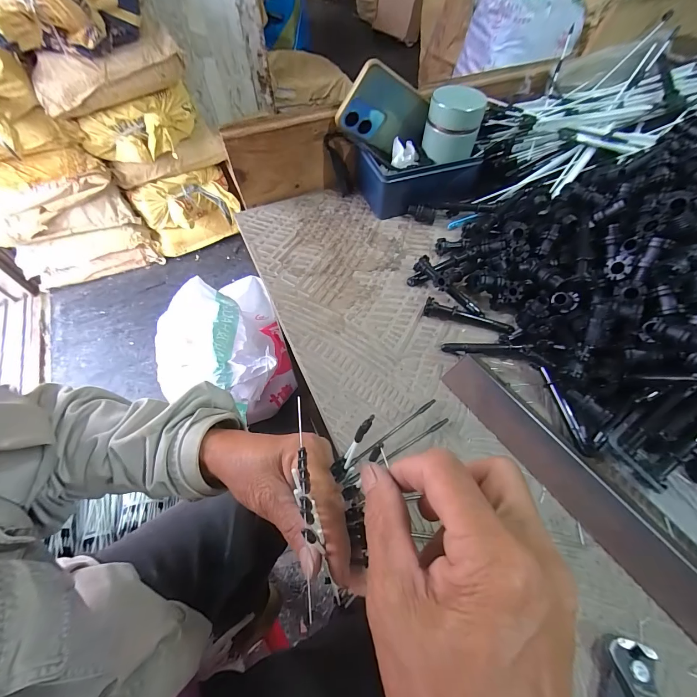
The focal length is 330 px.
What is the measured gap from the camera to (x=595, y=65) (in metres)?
0.474

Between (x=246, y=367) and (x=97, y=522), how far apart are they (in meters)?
0.617

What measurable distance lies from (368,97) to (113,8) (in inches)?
44.80

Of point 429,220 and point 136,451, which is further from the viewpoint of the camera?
point 429,220

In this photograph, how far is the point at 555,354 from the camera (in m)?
0.315

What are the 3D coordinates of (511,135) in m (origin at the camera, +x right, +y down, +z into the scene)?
(0.207, -0.272, 0.424)

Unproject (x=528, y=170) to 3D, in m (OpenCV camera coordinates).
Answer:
(0.235, -0.232, 0.434)

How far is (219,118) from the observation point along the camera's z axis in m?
1.914

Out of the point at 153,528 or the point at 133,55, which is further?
the point at 133,55

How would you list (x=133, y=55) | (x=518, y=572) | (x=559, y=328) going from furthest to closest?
1. (x=133, y=55)
2. (x=559, y=328)
3. (x=518, y=572)

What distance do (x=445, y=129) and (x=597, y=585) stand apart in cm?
46.6

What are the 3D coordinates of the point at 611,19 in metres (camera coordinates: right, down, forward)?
(0.366, -0.457, 0.461)

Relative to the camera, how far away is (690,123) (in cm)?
39.1

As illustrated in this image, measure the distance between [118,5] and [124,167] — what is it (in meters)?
0.489

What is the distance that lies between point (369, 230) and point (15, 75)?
1.311 meters

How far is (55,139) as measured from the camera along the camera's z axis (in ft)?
3.739

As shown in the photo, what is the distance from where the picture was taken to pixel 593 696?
0.210 meters

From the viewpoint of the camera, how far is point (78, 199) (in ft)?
4.050

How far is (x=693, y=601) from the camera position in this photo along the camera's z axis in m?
0.227

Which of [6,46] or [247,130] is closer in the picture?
[247,130]

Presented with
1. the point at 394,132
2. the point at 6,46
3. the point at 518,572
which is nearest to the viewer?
the point at 518,572

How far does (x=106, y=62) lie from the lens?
3.479 ft

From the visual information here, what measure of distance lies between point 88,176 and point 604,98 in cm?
152.6
